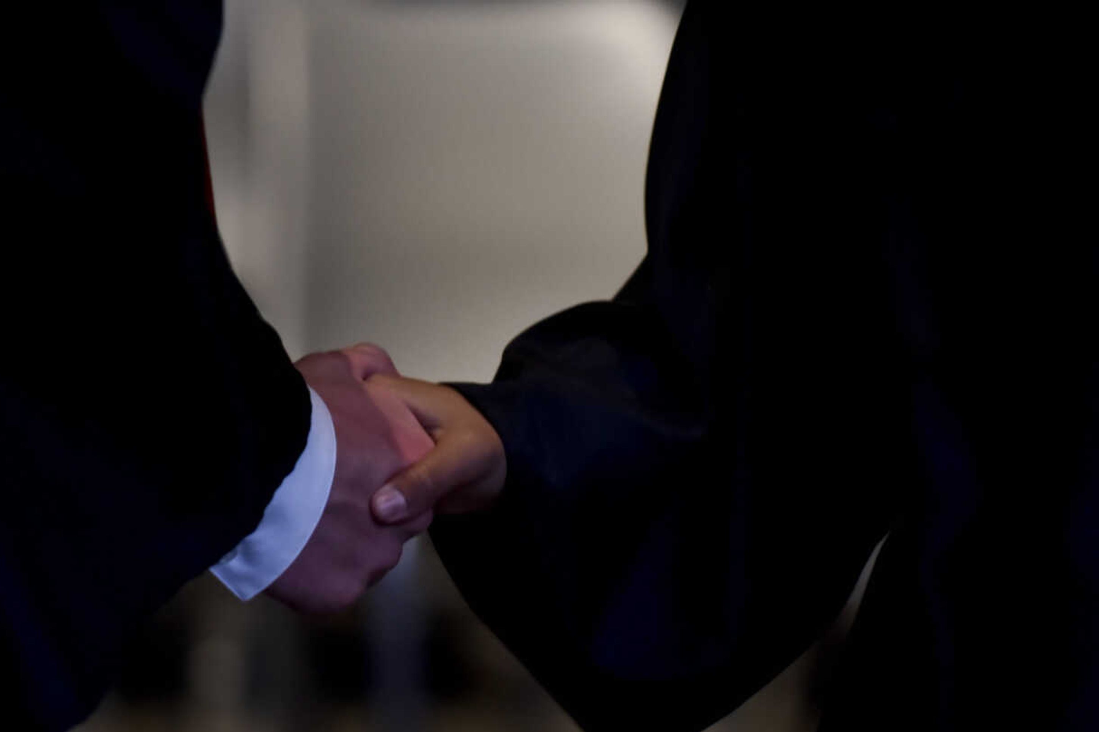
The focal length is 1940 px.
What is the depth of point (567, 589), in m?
0.878
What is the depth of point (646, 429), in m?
0.875
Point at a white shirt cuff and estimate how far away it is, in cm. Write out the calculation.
Location: (285, 513)
Edge pixels: (239, 598), (333, 420)
Apparent size = sqrt((333 - 239)^2 + (598 - 420)^2) = 201 px
True size ≈ 8.5 cm
Depth = focal length * true size / apparent size = 1940 * 8.5 / 201 = 82.0 cm
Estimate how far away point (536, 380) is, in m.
0.897
